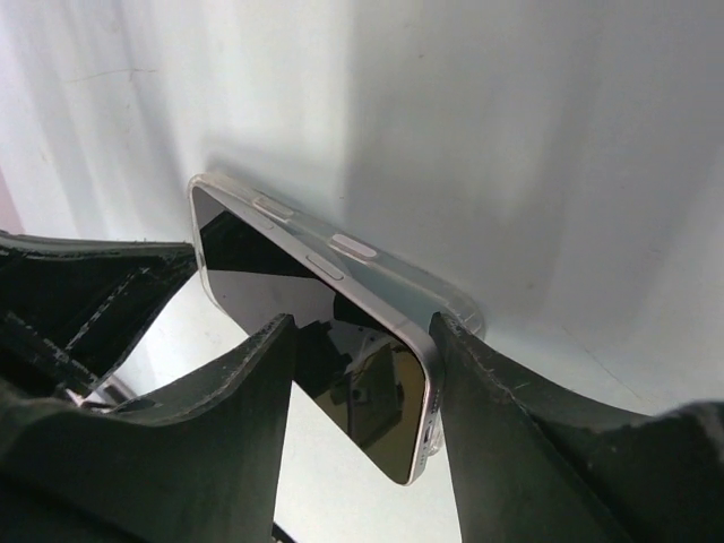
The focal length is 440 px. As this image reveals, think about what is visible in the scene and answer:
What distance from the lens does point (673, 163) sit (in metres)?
0.10

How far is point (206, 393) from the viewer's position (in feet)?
0.27

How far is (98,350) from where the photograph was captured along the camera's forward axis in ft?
0.67

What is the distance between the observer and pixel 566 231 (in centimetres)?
11.5

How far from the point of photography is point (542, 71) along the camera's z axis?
0.349 feet

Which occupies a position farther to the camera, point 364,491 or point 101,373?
point 364,491

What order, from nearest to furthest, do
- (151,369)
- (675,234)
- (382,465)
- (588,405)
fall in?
(588,405)
(675,234)
(382,465)
(151,369)

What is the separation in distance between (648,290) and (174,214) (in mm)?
242

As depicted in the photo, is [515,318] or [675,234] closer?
[675,234]

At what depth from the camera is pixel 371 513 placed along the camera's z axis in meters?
0.23

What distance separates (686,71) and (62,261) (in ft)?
0.71

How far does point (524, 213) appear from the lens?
4.76 inches

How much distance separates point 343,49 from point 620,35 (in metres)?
0.08

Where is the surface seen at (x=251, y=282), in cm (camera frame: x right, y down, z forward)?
(-5.0, 0.8, 20.2)

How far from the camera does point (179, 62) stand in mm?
207

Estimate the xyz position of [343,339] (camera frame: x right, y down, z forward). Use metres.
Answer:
(-0.007, 0.026, 0.156)

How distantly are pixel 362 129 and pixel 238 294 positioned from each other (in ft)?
0.35
